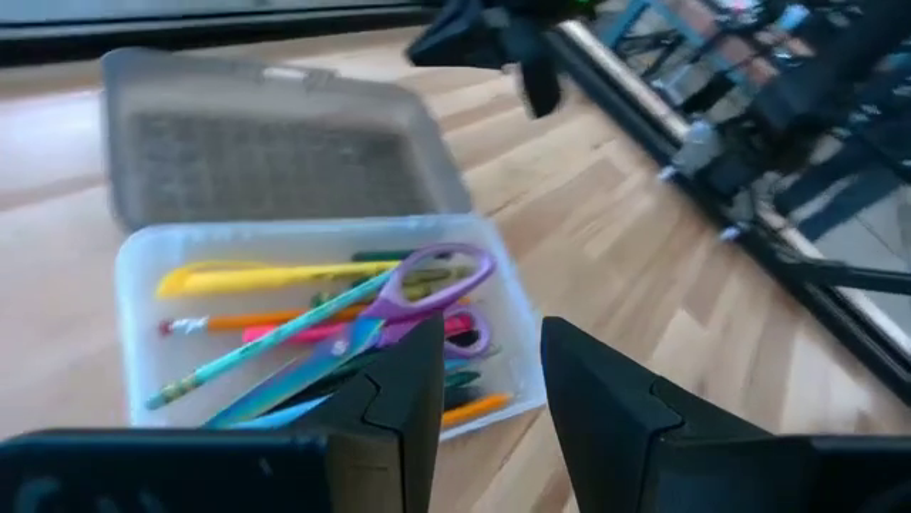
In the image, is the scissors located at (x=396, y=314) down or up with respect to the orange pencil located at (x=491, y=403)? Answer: Up.
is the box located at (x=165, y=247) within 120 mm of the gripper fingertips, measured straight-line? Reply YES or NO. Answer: NO.
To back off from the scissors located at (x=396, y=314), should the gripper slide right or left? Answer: Right.
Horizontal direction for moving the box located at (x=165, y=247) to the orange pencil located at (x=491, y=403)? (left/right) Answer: Right.
